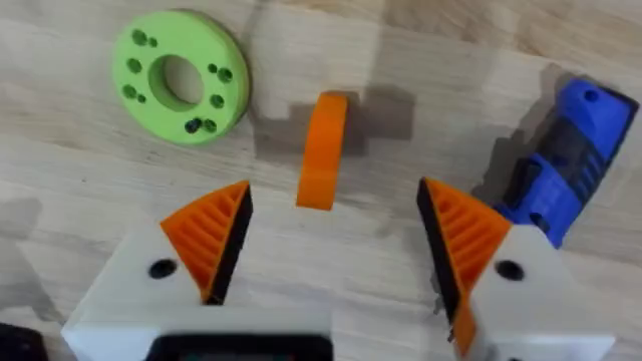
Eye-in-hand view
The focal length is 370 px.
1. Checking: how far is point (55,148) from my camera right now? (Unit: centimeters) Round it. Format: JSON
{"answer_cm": 30}
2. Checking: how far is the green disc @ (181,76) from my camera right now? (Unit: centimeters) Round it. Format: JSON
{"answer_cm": 26}
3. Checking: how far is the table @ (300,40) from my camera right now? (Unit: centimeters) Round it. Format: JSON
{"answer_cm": 24}
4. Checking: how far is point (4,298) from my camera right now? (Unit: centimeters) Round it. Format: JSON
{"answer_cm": 39}
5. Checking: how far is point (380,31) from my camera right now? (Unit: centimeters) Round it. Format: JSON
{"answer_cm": 24}
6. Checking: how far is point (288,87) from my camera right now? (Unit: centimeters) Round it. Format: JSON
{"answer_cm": 26}
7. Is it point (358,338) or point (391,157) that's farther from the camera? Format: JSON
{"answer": "point (358,338)"}
